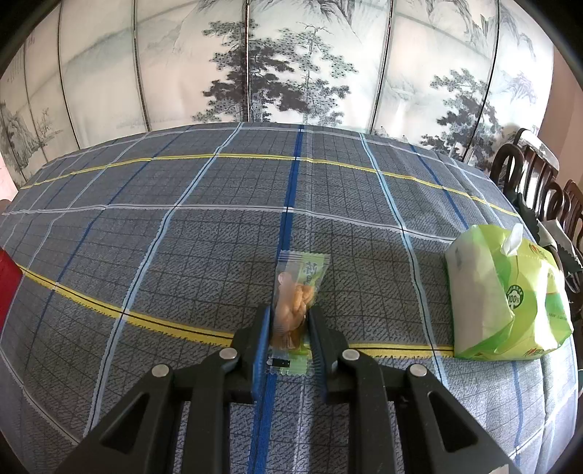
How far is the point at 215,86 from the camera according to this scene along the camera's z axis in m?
0.628

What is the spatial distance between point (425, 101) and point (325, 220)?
34.98 inches

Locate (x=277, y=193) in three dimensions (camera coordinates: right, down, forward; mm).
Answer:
(-9, -55, 206)

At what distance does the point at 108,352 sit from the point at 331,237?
0.183 meters

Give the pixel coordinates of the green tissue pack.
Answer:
[510,299]

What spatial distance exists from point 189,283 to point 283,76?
2.583ft

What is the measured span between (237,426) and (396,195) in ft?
0.814

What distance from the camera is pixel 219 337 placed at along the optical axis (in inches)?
4.62

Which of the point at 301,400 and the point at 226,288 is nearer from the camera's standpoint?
the point at 301,400

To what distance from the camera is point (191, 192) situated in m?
0.206

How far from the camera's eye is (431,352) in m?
0.111

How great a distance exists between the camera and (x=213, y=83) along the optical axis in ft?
2.030

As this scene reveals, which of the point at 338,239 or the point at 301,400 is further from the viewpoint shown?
the point at 338,239

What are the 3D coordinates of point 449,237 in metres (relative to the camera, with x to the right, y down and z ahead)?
(0.164, -0.014, 0.182)

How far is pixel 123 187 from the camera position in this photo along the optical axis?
0.216m

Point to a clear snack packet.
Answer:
(297, 295)

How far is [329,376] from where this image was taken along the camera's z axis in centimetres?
7.1

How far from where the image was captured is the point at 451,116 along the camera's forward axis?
620mm

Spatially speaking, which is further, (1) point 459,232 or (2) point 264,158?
(2) point 264,158
